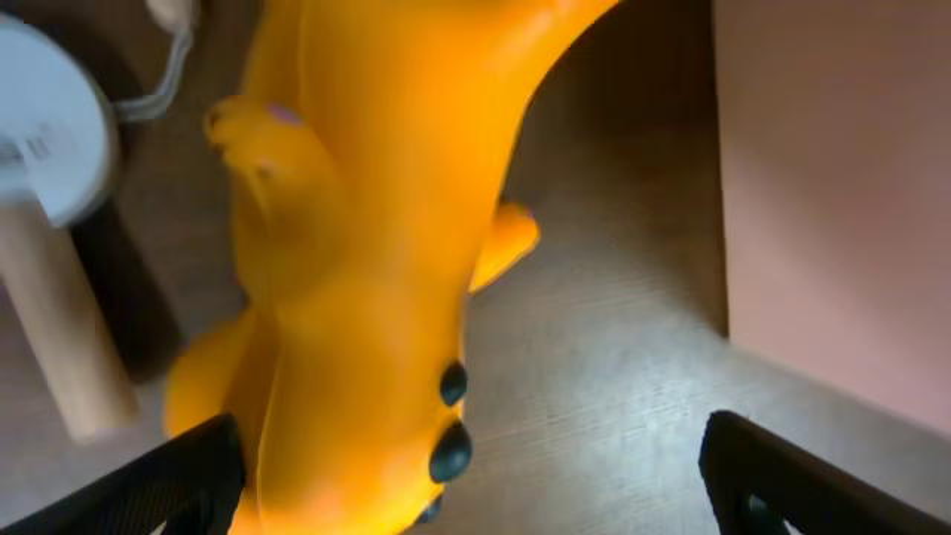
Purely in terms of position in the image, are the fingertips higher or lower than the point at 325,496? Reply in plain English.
In the image, the fingertips appear higher than the point at 325,496.
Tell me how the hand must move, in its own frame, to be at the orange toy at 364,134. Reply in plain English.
Relative to the gripper's fingertips, the orange toy at 364,134 is positioned 1.9 centimetres left, 5.6 centimetres up and 1.7 centimetres forward.
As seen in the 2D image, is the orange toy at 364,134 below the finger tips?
No.
